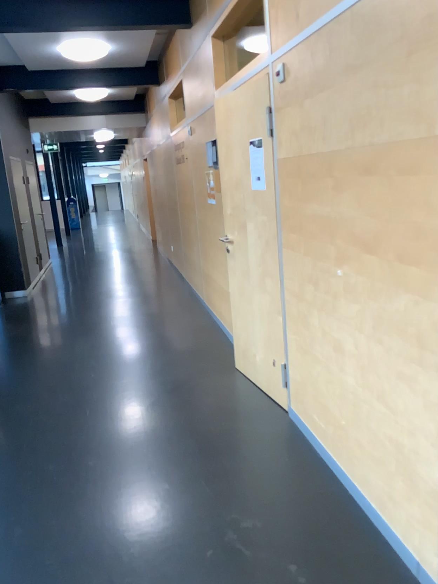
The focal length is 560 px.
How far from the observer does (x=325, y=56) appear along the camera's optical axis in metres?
2.31

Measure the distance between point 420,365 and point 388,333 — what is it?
0.75 ft

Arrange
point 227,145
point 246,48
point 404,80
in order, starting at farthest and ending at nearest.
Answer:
point 246,48, point 227,145, point 404,80

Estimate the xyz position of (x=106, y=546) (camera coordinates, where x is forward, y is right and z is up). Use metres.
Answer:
(2.34, -0.48, -1.07)

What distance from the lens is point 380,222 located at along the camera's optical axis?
199 centimetres

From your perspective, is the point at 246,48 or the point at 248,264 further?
the point at 246,48

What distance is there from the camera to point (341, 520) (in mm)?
2387

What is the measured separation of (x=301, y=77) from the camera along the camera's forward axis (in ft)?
8.52

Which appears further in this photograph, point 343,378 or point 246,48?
point 246,48

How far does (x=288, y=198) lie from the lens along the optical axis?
3.01 m

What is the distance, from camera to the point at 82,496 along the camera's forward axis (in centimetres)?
274

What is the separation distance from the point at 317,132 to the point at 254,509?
172 centimetres

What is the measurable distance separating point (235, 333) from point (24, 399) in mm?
1635

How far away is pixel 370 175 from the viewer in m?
2.03

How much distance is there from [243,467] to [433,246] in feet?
5.56

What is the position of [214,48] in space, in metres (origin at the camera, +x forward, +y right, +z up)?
(4.50, -0.04, 1.95)

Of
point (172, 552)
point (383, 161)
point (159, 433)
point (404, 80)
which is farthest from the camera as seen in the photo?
point (159, 433)

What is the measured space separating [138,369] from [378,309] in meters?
2.76

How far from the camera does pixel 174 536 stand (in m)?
2.37

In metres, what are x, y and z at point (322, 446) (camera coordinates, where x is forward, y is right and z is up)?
(2.94, 0.55, -0.82)

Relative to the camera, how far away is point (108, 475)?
291 cm

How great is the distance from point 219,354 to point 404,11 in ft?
11.2

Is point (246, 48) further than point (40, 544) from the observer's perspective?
Yes
